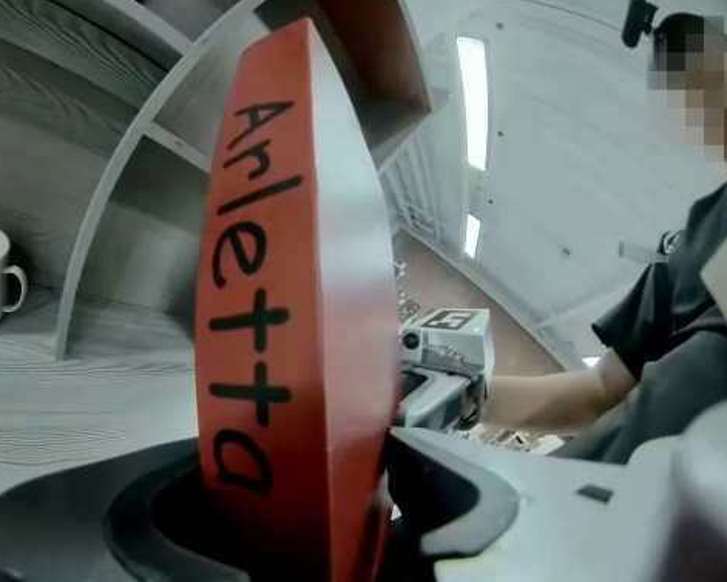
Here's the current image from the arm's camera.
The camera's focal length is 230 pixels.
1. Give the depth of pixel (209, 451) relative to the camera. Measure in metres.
0.055m
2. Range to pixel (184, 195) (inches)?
10.7in
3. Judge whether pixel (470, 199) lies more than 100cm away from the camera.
yes
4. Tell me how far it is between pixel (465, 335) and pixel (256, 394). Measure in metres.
0.199m
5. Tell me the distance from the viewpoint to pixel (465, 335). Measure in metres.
0.211m
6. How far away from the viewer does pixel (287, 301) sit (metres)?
0.060m
